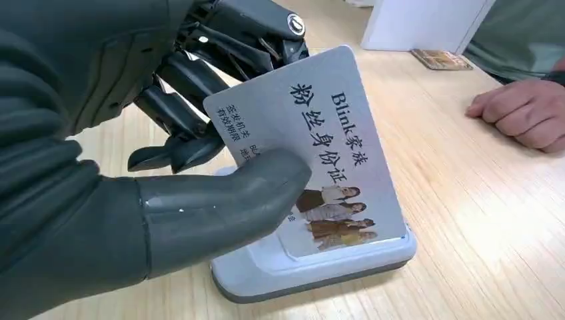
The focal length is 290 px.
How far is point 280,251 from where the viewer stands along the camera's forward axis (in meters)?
0.16

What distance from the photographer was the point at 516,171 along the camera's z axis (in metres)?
0.30

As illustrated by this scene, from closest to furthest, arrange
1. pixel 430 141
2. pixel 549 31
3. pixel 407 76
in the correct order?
1. pixel 430 141
2. pixel 407 76
3. pixel 549 31

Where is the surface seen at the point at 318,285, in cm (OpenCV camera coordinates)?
(2.1, 7.0, 16.3)

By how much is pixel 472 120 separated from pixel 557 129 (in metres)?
0.08

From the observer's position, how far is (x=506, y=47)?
0.60 metres

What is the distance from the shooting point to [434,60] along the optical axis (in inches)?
17.83

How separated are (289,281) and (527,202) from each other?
252 mm

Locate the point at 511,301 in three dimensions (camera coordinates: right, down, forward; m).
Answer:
(0.151, 0.092, 0.188)

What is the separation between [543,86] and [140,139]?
0.43m

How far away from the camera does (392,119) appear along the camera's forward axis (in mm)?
317

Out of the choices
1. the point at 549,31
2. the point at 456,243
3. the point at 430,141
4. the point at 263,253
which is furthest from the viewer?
the point at 549,31

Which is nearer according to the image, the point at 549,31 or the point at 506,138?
the point at 506,138

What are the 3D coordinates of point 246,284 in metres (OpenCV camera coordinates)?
(-0.018, 0.062, 0.147)

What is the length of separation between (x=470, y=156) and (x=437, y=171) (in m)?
0.06

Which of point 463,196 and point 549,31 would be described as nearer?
point 463,196

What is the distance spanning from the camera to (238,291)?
0.477 feet

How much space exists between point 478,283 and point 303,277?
0.13 metres

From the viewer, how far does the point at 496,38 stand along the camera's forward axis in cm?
60.5

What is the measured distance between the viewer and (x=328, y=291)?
17.1 cm

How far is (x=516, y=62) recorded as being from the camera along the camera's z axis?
593 millimetres

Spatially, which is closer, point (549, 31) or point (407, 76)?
point (407, 76)

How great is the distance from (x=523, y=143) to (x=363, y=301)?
0.29m
